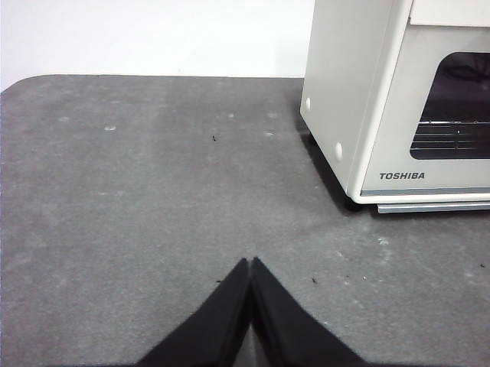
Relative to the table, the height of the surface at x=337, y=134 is 0.068 m.
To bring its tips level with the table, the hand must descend 0.118 m.
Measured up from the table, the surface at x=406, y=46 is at 0.162 m.
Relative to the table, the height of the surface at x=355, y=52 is 0.145 m.
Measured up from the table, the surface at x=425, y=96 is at 0.127 m.
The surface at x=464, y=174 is 0.055 m above the table.
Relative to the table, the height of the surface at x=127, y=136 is 0.000 m.
